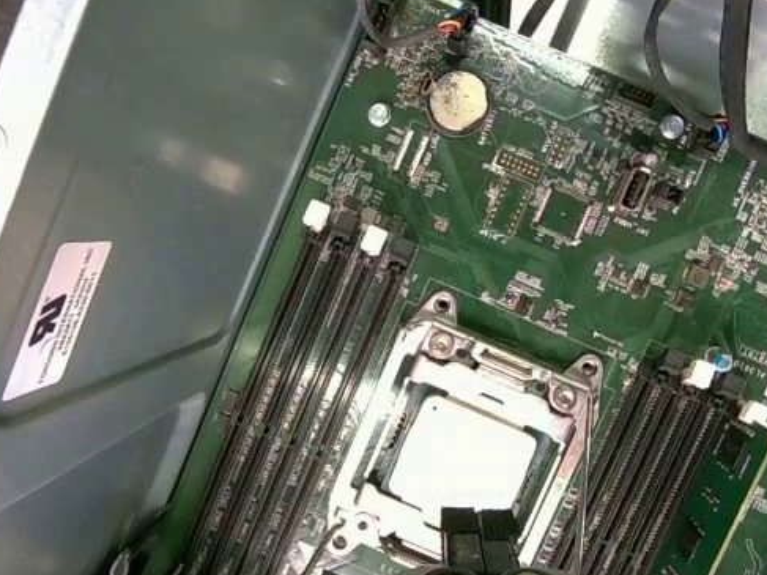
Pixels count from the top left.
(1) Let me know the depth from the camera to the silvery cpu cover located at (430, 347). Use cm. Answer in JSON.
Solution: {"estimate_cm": 21.5}
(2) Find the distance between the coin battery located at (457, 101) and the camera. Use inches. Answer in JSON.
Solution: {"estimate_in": 8.3}
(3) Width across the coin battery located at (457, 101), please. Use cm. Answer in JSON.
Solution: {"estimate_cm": 2.0}
